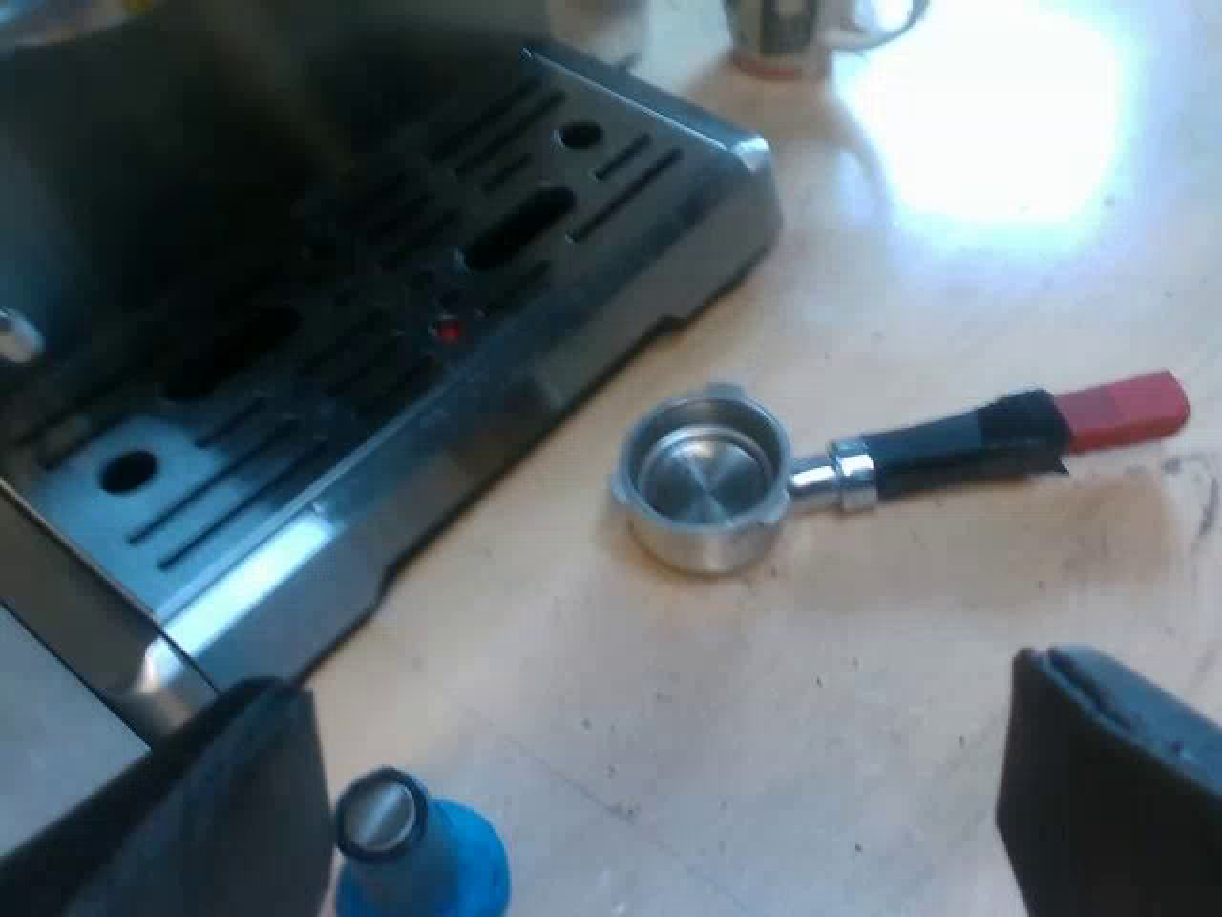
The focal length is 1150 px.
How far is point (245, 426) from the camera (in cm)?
38.6
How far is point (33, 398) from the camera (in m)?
0.396
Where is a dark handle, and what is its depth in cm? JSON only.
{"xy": [1012, 438], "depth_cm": 41.2}
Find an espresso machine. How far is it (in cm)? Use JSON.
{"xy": [329, 247], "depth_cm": 43.9}
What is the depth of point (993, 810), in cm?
36.1
